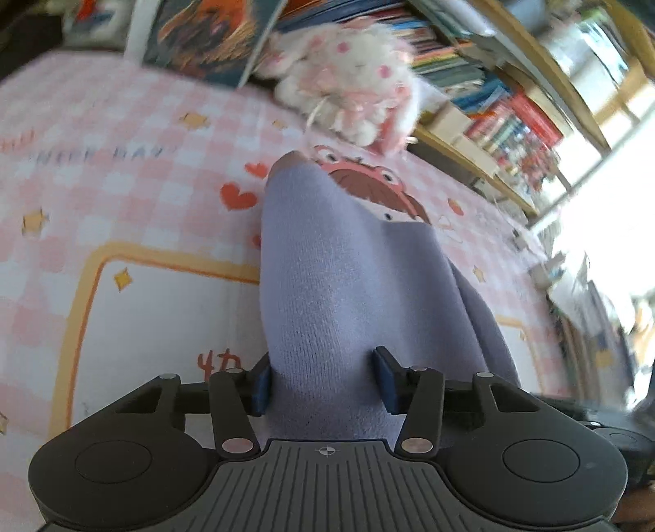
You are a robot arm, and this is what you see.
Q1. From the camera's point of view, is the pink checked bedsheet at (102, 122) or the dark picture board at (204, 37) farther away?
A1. The dark picture board.

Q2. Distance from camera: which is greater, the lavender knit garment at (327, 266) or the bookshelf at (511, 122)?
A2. The bookshelf.

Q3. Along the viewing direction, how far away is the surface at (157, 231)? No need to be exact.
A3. About 19 cm.

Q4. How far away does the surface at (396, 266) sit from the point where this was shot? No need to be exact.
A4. About 22 cm.

